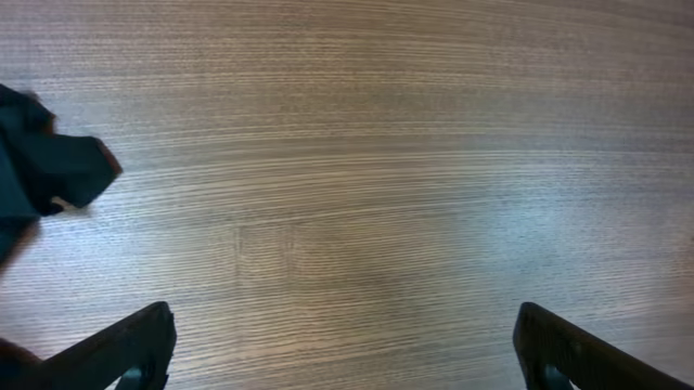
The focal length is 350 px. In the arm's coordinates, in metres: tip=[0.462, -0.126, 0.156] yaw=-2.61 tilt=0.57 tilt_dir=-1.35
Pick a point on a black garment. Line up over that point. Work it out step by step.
Black garment: at (54, 166)
Spot straight below the gripper: (301, 261)
Error right in the picture ≈ -0.154 m
Error up in the picture ≈ 0.060 m
Picture right, in the arm's axes = (cos(yaw), sin(yaw)) = (cos(-2.61), sin(-2.61)) = (-0.862, -0.507)
Picture up, in the arm's axes = (-sin(yaw), cos(yaw)) = (0.507, -0.862)
Move = error right * picture right + error up * picture up = -0.154 * (-0.862, -0.507) + 0.060 * (0.507, -0.862) = (0.163, 0.026) m
Goal = tip + move = (0.462, -0.126) + (0.163, 0.026) = (0.625, -0.100) m
Length of the move = sqrt(0.163^2 + 0.026^2) = 0.165 m
Already lined up (within 0.02 m)? 0.165 >= 0.02, so no
